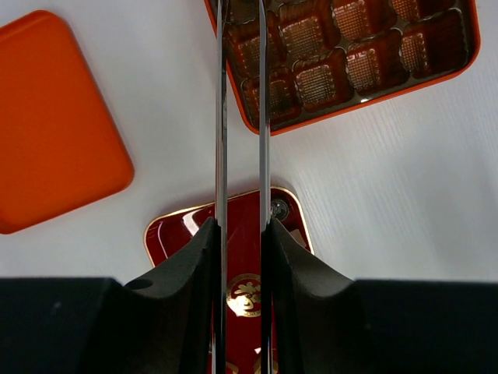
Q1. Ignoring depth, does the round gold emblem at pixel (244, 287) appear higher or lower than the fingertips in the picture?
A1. lower

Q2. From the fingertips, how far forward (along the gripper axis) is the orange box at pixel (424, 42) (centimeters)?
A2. 19 centimeters

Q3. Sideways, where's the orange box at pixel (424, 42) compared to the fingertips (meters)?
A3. 0.16 meters to the right

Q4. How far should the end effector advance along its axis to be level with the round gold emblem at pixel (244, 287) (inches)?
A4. 2 inches

